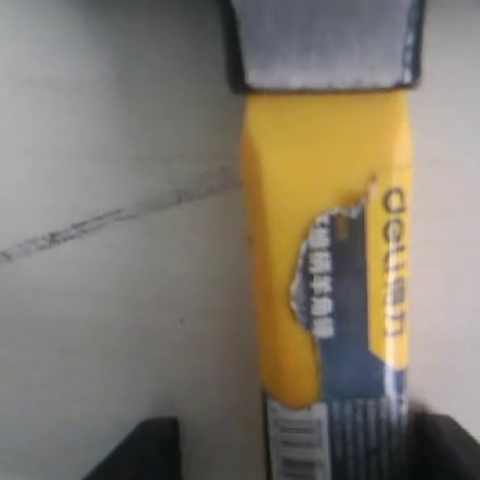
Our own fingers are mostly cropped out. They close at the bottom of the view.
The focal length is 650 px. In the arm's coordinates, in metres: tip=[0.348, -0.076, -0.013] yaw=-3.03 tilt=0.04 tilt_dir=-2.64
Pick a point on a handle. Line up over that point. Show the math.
Handle: at (321, 153)
Going straight down, the gripper lands at: (299, 464)
Error right in the picture ≈ 0.001 m
Error up in the picture ≈ 0.057 m
Picture right, in the arm's axes = (cos(yaw), sin(yaw)) = (cos(-3.03), sin(-3.03)) = (-0.994, -0.111)
Picture up, in the arm's axes = (-sin(yaw), cos(yaw)) = (0.111, -0.994)
Move = error right × picture right + error up × picture up = 0.001 × (-0.994, -0.111) + 0.057 × (0.111, -0.994) = (0.005, -0.057) m
Target = tip + move = (0.348, -0.076) + (0.005, -0.057) = (0.353, -0.133) m
Distance to move = √(0.005² + (-0.057)²) = 0.057 m
Lined up before the move (within 0.02 m)? 0.057 ≥ 0.02, so no
